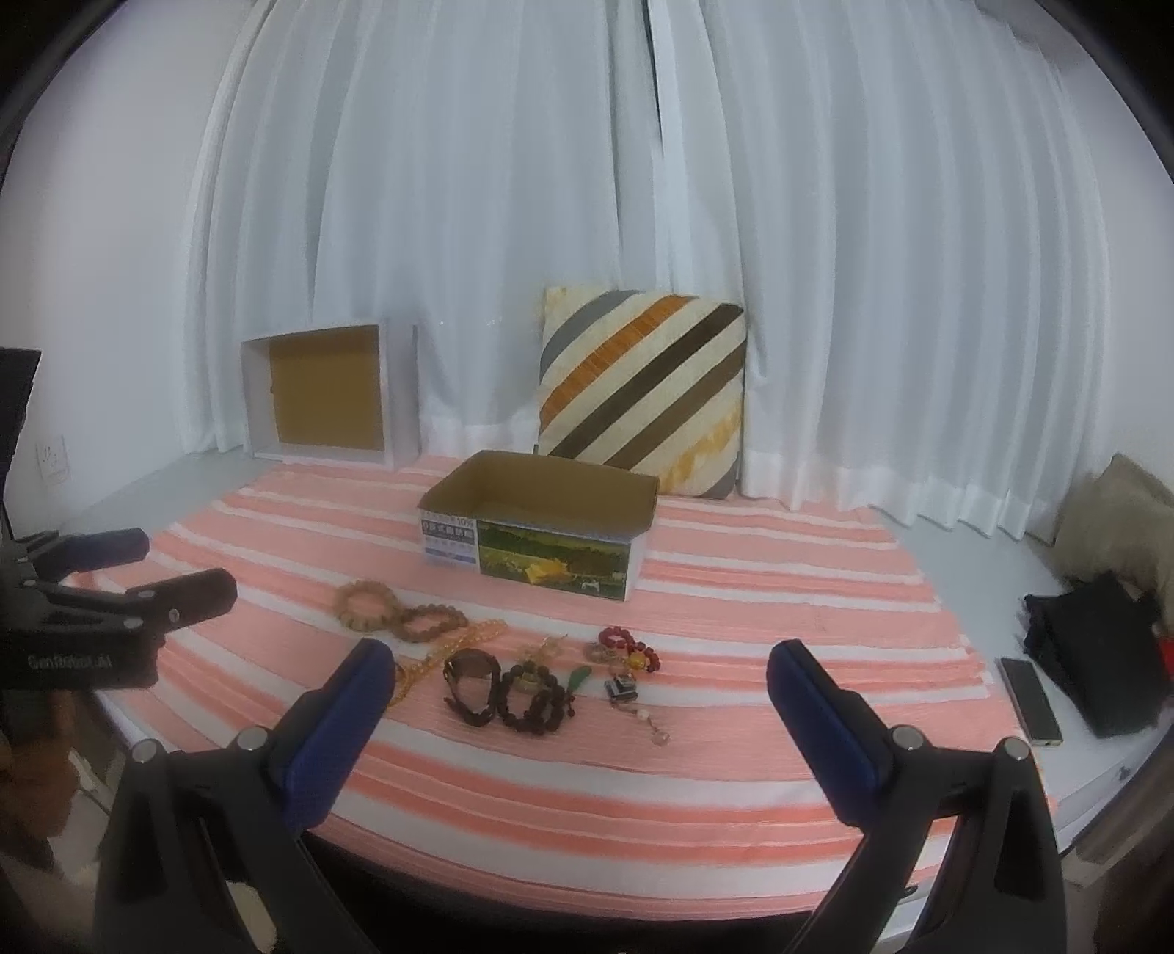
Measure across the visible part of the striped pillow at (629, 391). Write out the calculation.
Physical size ≈ 38.2 cm
Edges: (540, 386), (742, 398)
Size in the image = √((742 − 540)² + (398 − 386)²) = 202 px
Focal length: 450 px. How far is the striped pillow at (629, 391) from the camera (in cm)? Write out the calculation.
Depth = focal length × physical size / size in the image = 450 × 38.2 / 202 = 85.1 cm
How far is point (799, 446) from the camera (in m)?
0.763
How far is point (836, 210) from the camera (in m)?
0.594
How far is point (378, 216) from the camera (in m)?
0.760
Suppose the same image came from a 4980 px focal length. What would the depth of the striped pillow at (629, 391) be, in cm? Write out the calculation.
Depth = focal length × physical size / size in the image = 4980 × 38.2 / 202 = 941.8 cm
